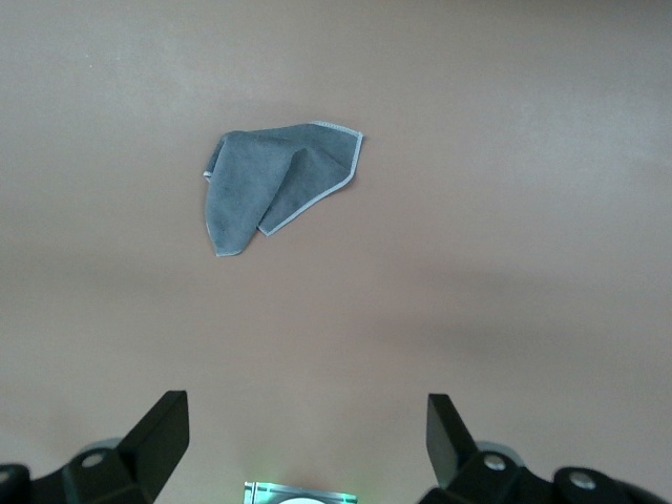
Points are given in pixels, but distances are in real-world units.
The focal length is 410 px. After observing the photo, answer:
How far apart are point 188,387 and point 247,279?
0.691 feet

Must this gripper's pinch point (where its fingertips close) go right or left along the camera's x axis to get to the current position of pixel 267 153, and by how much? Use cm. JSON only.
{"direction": "left", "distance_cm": 8.4}

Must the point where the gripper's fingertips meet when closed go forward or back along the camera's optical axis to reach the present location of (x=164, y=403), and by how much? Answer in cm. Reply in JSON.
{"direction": "back", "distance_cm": 2.8}

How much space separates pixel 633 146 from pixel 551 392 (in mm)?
389

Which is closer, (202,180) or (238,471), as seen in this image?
(202,180)

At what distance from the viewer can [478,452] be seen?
11.4 cm

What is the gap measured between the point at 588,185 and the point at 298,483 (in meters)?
0.662

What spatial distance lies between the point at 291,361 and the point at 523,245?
1.292 ft

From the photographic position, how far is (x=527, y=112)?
0.553m

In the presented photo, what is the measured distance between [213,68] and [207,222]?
209 mm

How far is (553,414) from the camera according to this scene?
65.8 cm

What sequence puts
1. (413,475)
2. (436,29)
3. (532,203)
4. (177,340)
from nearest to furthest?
(436,29) → (532,203) → (177,340) → (413,475)

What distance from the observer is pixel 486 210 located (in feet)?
1.917

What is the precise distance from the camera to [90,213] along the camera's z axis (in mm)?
588

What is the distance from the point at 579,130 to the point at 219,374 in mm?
642

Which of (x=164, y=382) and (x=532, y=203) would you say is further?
(x=164, y=382)

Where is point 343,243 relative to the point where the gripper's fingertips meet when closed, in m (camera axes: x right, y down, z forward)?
(0.018, -0.075, 0.434)

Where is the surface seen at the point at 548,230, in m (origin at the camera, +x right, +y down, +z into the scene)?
(0.306, -0.034, 0.590)

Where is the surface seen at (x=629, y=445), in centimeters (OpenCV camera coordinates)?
(48.4, 32.0, 67.0)

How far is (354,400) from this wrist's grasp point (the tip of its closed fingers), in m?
0.524

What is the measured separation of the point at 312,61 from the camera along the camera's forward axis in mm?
542

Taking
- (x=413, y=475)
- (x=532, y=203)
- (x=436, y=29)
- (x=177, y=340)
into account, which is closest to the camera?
(x=436, y=29)

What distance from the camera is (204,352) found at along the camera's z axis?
2.092 ft

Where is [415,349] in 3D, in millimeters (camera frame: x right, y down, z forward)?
(119, 149, 634)

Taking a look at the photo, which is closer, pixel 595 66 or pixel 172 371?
pixel 595 66

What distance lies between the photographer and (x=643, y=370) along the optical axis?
63.7cm

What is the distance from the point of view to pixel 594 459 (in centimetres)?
67.7
